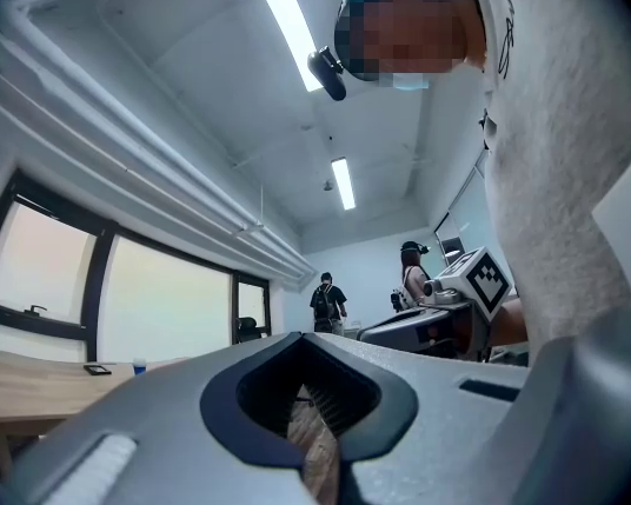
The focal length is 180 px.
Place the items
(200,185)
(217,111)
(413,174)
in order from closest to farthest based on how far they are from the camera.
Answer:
(200,185), (217,111), (413,174)

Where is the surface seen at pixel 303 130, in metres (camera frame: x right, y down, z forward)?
(-0.147, -1.626, 2.083)

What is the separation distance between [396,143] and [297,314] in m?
3.72

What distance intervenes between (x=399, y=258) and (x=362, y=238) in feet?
3.11

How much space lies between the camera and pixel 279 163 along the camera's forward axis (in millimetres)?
2611

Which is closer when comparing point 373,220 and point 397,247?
point 397,247

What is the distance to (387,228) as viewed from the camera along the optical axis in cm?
396.6

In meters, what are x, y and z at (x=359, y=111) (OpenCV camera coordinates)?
(0.624, -1.908, 2.016)

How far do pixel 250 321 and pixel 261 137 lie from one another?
2455 millimetres

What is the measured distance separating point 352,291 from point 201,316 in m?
2.87

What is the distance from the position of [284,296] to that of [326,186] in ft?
6.91

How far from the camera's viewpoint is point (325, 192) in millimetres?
3449

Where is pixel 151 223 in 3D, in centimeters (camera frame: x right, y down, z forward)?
(-132.8, -23.4, 111.4)

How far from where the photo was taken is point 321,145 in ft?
7.81

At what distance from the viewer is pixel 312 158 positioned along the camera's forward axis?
2.60 m

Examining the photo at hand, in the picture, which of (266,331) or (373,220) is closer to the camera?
(266,331)

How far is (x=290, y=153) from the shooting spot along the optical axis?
8.139ft

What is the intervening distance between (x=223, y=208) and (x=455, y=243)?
3.81m

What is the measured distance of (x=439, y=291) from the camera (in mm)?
211

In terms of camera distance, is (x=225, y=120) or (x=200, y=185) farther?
(x=225, y=120)

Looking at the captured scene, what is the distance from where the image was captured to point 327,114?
202.2 cm

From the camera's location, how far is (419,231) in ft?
12.25

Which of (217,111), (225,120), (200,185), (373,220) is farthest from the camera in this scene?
(373,220)
